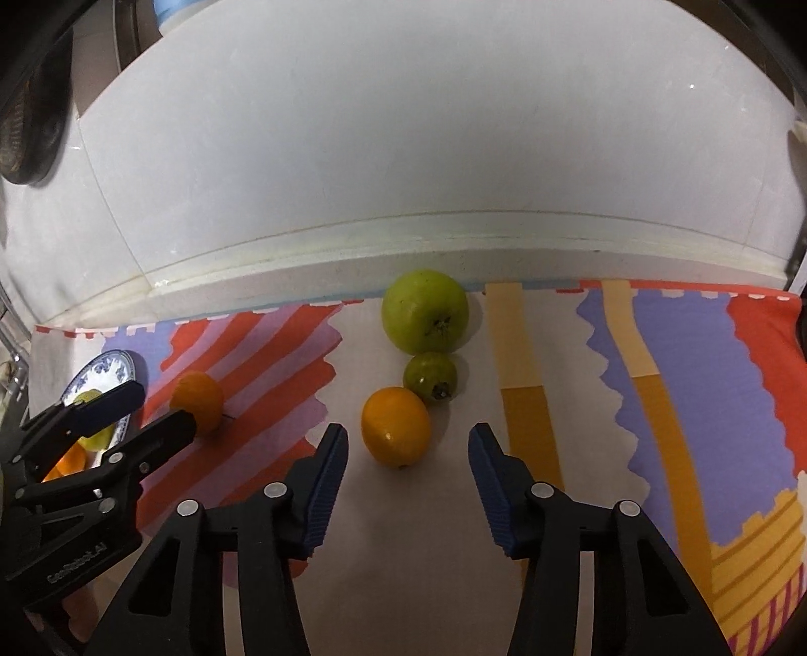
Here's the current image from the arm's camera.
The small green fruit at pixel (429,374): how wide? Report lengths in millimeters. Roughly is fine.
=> about 26 mm
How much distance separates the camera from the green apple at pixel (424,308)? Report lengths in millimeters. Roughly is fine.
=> about 159 mm
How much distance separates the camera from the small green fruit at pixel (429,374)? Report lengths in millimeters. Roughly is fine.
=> about 150 mm
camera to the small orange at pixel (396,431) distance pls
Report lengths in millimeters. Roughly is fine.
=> about 130 mm
